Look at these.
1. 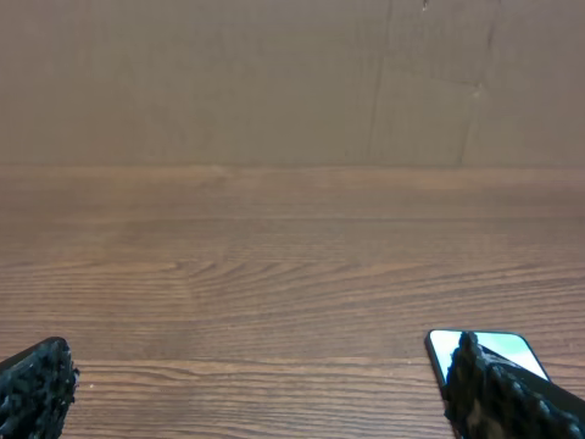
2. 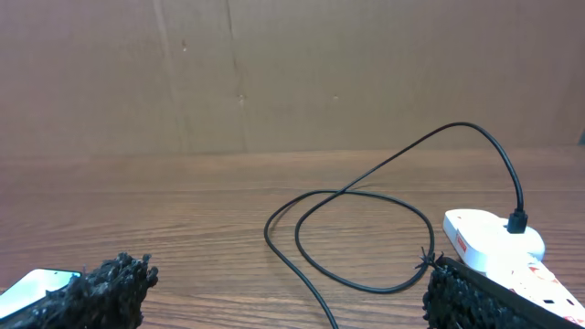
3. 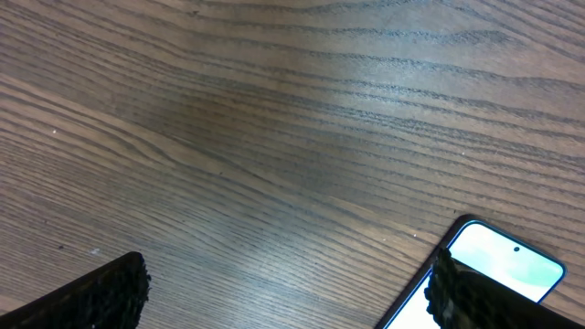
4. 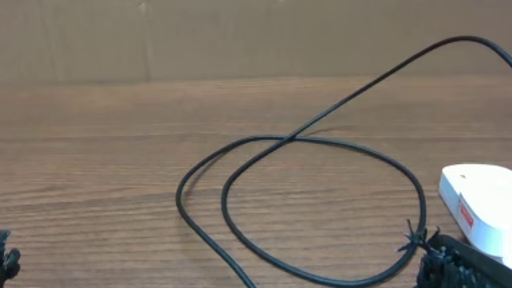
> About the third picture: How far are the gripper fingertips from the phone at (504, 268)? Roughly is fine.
16 centimetres
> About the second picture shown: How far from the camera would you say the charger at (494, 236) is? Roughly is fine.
28 centimetres
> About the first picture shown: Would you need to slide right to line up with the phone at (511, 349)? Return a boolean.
True
